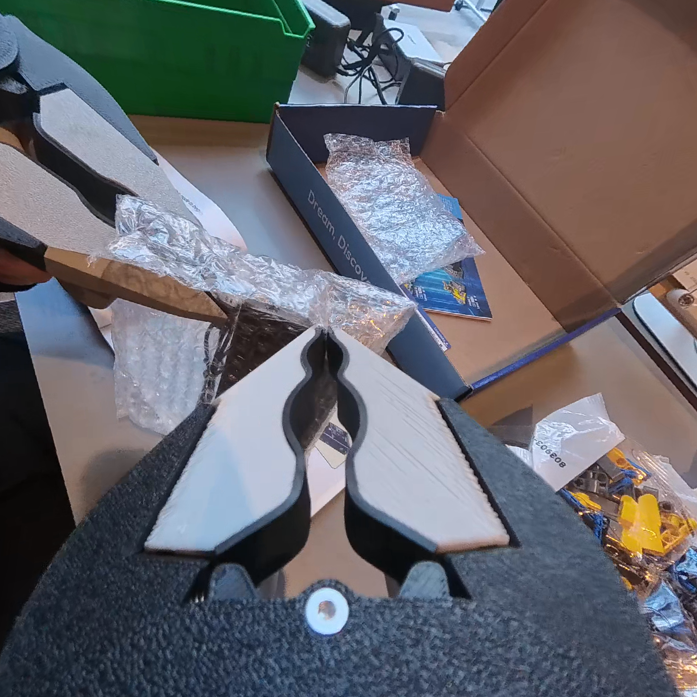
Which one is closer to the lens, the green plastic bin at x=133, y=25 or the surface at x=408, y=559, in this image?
The surface at x=408, y=559

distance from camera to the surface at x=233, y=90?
0.405 metres

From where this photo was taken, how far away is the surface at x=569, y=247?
0.422 metres

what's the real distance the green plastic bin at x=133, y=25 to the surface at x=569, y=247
0.456 metres

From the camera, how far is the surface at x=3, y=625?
0.223 metres

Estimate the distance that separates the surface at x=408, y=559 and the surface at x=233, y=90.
0.475 metres

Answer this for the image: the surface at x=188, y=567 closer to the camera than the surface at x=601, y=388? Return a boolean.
True

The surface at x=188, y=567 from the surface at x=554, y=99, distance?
0.536 metres

